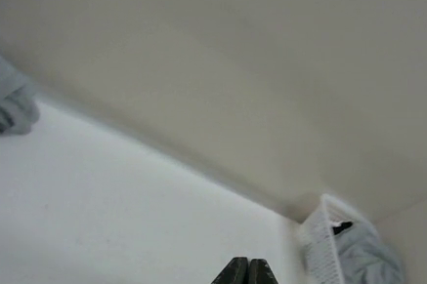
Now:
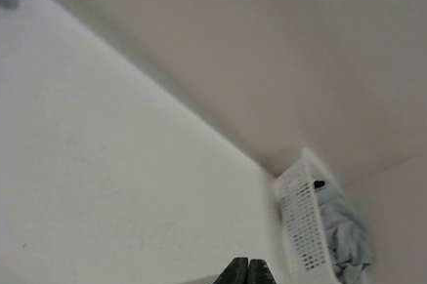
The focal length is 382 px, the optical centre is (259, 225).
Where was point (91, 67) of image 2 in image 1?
[99, 164]
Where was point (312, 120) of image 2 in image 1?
[326, 168]
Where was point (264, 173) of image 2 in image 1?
[286, 222]
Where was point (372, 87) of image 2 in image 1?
[381, 132]
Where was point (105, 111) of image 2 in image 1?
[111, 203]
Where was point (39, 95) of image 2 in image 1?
[48, 205]
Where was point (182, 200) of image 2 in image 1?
[191, 272]
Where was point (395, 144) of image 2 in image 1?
[421, 179]
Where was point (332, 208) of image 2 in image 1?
[361, 249]
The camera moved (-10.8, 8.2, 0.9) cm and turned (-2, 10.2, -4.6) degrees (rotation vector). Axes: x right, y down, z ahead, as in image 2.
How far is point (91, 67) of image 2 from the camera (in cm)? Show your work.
In image 1: (99, 164)
Lens distortion: small
Without the rotation = (99, 164) rotated by (2, -10.2, 4.6) degrees = (17, 127)
Parallax in x = 17 - 91 = -74 px
Pixels from centre = 17 - 259 = -242 px
Depth = (focal length · move right - pixels from centre · move ahead) / parallax = (382 · (-10.8) - (-242) · 0.9) / (-74) = (-4125.6 - (-217.8)) / (-74) = -3907.8 / (-74) = 52.8 cm
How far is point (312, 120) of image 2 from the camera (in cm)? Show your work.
In image 1: (326, 168)
Lens distortion: small
Without the rotation = (326, 168) rotated by (2, -10.2, 4.6) degrees = (262, 158)
Parallax in x = 262 - 312 = -50 px
Pixels from centre = 262 - 259 = 3 px
Depth = (focal length · move right - pixels from centre · move ahead) / parallax = (382 · (-10.8) - 3 · 0.9) / (-50) = (-4125.6 - 2.7) / (-50) = -4128.3 / (-50) = 82.6 cm
